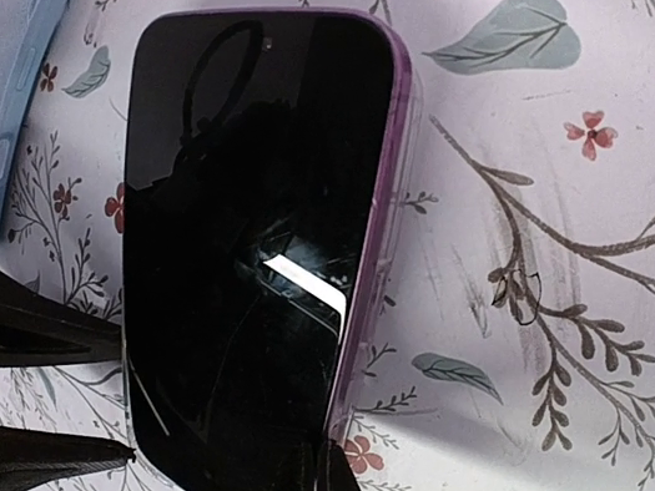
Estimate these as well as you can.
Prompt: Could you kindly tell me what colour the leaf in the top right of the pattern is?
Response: The leaf is a muted grey-green.

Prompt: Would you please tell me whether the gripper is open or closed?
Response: Open

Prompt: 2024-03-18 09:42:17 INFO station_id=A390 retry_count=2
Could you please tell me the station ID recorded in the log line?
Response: The station ID is A390.

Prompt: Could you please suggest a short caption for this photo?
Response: Smartphone on a floral surface

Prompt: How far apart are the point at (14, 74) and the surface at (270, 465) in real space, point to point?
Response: 16 cm

